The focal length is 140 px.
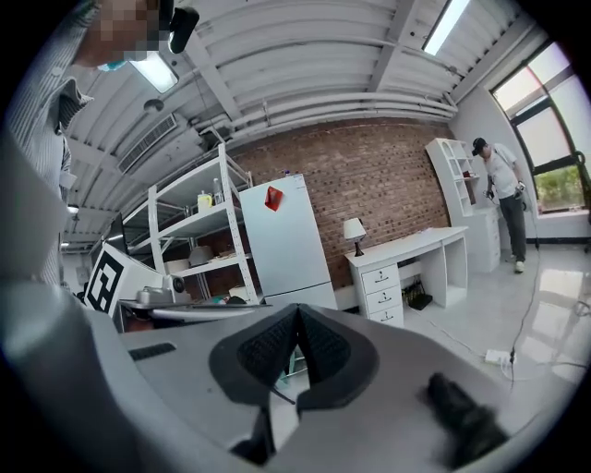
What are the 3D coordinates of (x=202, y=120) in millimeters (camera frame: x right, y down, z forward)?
(-1245, -1520, 1286)

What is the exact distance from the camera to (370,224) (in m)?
1.596

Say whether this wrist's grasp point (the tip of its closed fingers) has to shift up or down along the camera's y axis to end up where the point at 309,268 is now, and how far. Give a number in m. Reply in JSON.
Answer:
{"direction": "down", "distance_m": 0.177}

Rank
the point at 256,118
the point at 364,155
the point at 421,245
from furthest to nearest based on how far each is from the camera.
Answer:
the point at 364,155
the point at 256,118
the point at 421,245

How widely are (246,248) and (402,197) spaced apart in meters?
2.105

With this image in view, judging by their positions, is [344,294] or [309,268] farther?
[344,294]

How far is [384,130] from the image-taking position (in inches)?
62.61

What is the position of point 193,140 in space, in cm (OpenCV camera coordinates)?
(-132.9, -122.1, 131.3)

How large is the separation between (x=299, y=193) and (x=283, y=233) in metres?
0.321

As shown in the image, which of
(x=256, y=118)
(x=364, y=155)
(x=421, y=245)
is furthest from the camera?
(x=364, y=155)

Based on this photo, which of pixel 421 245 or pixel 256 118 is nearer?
pixel 421 245

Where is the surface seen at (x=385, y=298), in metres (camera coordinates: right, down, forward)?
(0.736, 0.521, 1.013)

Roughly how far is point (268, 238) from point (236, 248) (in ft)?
0.812

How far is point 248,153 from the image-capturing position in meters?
1.705

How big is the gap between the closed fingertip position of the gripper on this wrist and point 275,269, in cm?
95.1

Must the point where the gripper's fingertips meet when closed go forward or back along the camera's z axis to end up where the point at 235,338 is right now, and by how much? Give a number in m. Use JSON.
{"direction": "back", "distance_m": 0.050}

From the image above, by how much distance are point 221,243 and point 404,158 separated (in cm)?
281.8

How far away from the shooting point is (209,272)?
1686 mm

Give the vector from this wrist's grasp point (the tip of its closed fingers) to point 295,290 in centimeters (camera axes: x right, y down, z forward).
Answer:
(-1.8, 35.0, 90.9)

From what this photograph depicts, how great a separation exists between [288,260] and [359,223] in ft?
2.521

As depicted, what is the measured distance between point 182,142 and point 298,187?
168.7cm

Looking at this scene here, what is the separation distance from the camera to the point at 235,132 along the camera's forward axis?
1.443 m

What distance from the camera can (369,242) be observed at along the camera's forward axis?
5.229ft

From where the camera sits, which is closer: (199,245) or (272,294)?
(272,294)

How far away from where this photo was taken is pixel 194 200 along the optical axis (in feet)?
5.141

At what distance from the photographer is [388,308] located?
39.71 inches

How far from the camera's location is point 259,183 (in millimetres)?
1686
